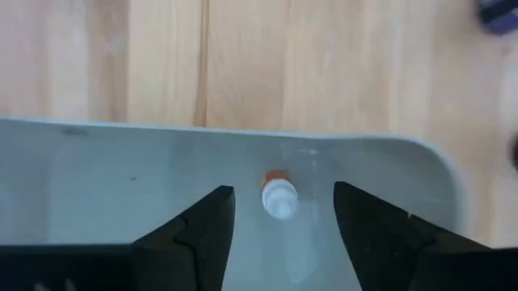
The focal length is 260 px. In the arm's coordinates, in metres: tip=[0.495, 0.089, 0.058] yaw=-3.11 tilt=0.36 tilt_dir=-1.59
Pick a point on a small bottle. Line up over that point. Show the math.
Small bottle: pixel (286, 198)
Where the gripper would land: (281, 184)
Error right in the image ≈ 0.003 m
Error up in the image ≈ -0.007 m
Image right, in the arm's axes = (cos(yaw), sin(yaw)) = (cos(-3.11), sin(-3.11)) = (-1.000, -0.032)
Image up, in the arm's axes = (-sin(yaw), cos(yaw)) = (0.032, -1.000)
Move = error right * image right + error up * image up = 0.003 * (-1.000, -0.032) + (-0.007) * (0.032, -1.000) = (-0.003, 0.007) m
Goal = tip + move = (0.495, 0.089) + (-0.003, 0.007) = (0.492, 0.096) m
Distance to move = sqrt((-0.003)^2 + 0.007^2) = 0.008 m
Lined up before moving (within 0.02 m)? 0.008 < 0.02, so yes
